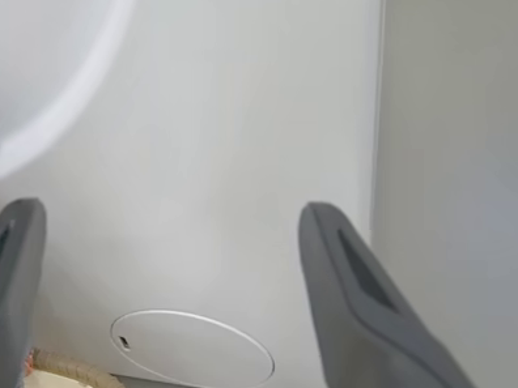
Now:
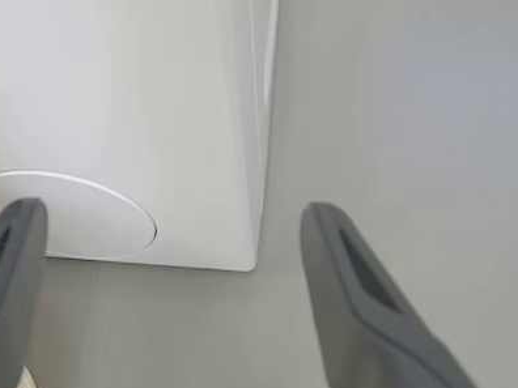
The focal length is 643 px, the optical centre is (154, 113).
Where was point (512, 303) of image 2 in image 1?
out of view
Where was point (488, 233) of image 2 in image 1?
out of view
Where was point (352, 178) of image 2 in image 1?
[446, 330]
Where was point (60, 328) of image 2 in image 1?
out of view
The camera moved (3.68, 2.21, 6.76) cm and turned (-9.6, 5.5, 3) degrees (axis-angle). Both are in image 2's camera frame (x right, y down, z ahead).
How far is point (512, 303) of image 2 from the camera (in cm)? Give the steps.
Same point in image 1: out of view, so can't triangulate
Depth ≈ 35.4 cm
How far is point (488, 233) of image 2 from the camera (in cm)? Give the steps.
Same point in image 1: out of view, so can't triangulate
Depth ≈ 38.1 cm
